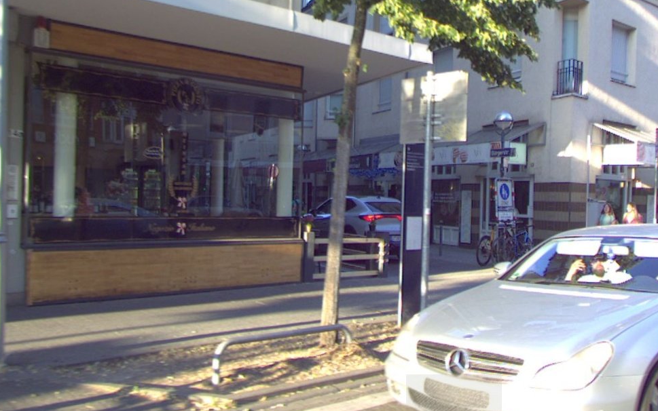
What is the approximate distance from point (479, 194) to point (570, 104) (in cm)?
446

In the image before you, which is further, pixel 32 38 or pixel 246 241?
pixel 246 241

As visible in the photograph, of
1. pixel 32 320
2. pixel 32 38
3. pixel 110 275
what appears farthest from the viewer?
pixel 110 275

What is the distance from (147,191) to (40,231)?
10.7m

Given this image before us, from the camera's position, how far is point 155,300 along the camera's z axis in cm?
927

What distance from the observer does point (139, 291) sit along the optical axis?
378 inches

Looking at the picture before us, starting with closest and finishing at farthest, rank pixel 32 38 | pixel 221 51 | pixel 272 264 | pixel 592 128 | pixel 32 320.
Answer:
pixel 32 320 → pixel 32 38 → pixel 221 51 → pixel 272 264 → pixel 592 128

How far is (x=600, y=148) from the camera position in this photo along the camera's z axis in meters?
18.3

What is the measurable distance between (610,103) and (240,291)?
1296 cm

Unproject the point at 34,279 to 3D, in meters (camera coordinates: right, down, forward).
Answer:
(-3.84, 0.93, 8.73)

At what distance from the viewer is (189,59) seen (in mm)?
10182

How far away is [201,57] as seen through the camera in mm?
10294

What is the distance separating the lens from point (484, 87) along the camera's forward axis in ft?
67.8

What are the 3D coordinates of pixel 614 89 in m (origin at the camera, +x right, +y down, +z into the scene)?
(7.89, -3.08, 18.77)

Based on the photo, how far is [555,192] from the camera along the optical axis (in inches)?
709

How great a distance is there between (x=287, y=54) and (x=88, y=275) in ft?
15.0

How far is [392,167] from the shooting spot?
25.0m

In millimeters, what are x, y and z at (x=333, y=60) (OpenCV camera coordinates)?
(71, -2347, 11287)

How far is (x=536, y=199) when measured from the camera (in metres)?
18.6

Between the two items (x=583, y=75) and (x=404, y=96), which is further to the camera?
(x=583, y=75)

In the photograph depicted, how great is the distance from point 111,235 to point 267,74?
11.9 ft

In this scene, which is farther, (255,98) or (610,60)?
(610,60)

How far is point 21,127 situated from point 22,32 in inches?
46.2
